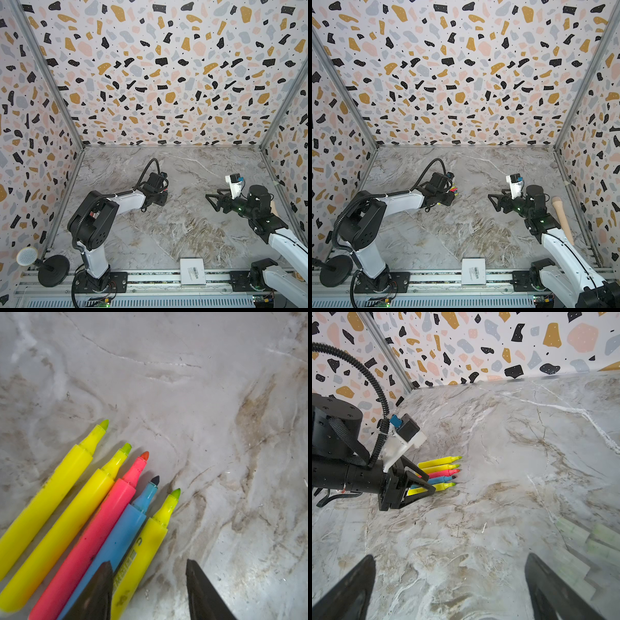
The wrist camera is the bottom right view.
how much left or right till im lined up with the pen caps at (608, 538)
(A) right by 19 cm
(B) left by 19 cm
Answer: (A)
How much reach is still needed along the approach axis to get level with the pen caps at (608, 538)?
(A) 9 cm
(B) 18 cm
(C) 36 cm
(D) 73 cm
Answer: (A)
